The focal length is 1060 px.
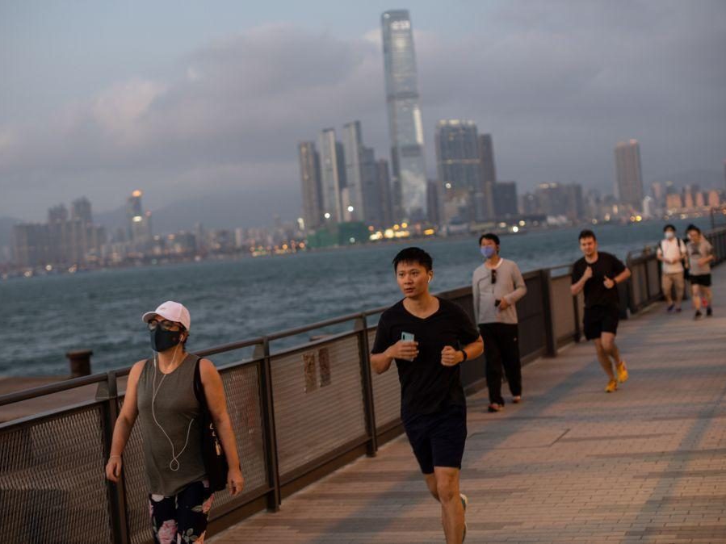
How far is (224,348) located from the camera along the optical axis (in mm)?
7730

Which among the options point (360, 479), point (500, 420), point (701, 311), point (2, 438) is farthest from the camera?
point (701, 311)

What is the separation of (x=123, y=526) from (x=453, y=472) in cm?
204

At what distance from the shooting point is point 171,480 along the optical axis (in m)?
5.21

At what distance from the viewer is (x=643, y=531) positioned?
21.8ft

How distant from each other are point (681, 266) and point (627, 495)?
49.3ft

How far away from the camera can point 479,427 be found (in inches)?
431

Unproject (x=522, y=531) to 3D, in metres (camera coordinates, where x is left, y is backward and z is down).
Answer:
(-1.05, -6.95, 1.70)

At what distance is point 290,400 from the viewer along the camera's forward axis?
858 cm

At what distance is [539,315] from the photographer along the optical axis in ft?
52.6

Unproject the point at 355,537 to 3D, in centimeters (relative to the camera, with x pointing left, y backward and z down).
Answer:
(5, -724, 181)

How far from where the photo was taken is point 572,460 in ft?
29.5

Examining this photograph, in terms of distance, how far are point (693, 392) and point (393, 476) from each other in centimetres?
436

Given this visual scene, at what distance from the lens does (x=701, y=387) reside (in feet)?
39.5

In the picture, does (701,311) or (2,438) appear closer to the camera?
(2,438)

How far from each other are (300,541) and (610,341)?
231 inches

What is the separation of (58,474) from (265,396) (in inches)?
98.2

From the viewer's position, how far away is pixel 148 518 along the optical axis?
22.2 feet

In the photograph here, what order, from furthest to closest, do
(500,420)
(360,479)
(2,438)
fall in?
(500,420) > (360,479) > (2,438)

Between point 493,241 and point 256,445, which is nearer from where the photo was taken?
point 256,445

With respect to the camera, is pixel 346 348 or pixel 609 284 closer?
pixel 346 348

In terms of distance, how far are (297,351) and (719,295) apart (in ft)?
58.7

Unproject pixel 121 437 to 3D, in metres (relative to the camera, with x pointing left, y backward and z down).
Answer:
(1.22, -5.38, 0.84)
